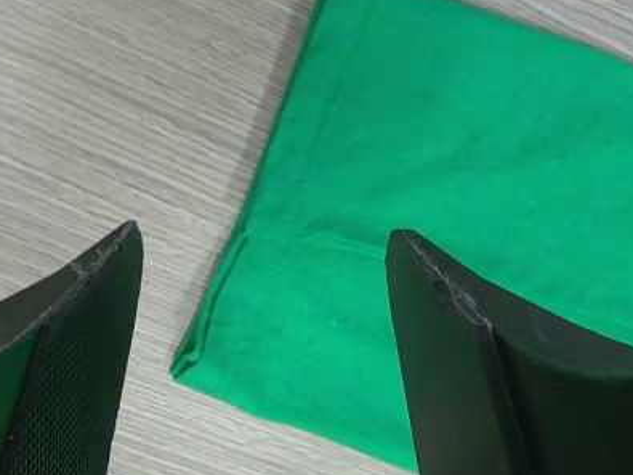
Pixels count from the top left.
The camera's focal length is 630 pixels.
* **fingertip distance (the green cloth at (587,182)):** 6.3 inches
